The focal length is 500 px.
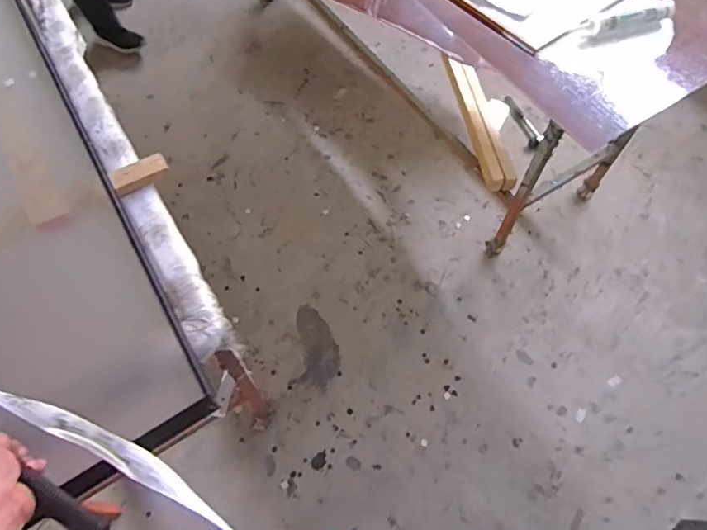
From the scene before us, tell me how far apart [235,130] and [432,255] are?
1.034 meters

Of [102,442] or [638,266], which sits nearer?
[102,442]

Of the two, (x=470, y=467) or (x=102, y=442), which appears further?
(x=470, y=467)

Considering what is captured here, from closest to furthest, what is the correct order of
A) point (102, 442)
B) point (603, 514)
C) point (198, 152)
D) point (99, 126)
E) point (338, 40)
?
1. point (102, 442)
2. point (99, 126)
3. point (603, 514)
4. point (198, 152)
5. point (338, 40)

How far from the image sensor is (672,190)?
2.039 metres

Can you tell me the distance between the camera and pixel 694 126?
2.123 meters

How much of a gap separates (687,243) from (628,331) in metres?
0.492

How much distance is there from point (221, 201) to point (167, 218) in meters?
0.990

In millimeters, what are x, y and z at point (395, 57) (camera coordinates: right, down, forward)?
(203, -1016, 2350)

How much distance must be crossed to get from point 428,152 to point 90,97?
4.433 ft

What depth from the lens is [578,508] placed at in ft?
4.848

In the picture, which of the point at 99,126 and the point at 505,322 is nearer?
the point at 99,126

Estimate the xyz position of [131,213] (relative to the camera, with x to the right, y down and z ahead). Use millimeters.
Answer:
(-429, -103, 967)

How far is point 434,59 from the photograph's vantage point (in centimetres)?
236.0

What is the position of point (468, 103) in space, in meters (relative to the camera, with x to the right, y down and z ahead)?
(0.401, -0.567, 1.694)

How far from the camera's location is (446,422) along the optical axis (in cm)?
157.9

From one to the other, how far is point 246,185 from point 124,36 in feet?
3.677

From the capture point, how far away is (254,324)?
1734mm

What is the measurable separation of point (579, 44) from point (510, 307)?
88.8 centimetres

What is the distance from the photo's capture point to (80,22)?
7.576ft

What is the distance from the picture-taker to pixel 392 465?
59.84 inches

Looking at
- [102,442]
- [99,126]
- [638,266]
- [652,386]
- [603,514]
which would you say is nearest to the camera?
[102,442]

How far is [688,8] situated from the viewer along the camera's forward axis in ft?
4.313
